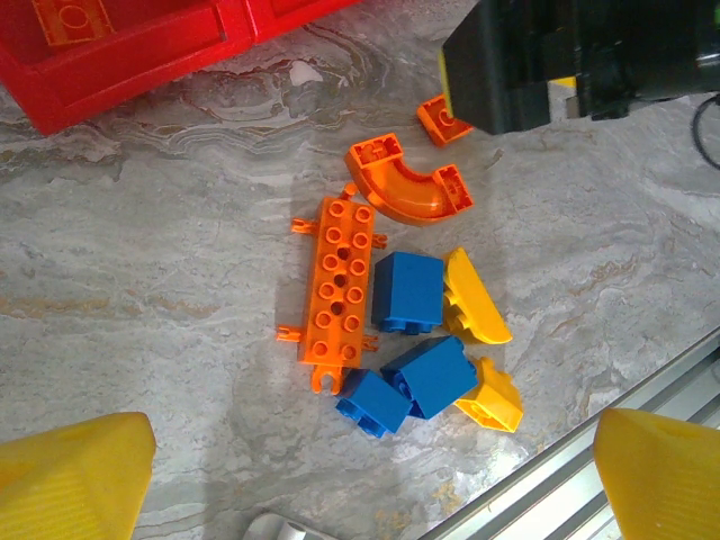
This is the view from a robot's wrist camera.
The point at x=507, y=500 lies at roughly 0.276 metres from the camera.
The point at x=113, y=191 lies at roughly 0.238 metres from the camera.
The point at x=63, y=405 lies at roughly 0.210 metres from the camera.
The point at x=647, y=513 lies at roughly 0.077 metres from the camera.
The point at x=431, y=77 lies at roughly 0.324 metres from the camera.
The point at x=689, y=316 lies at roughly 0.358 metres from the camera.
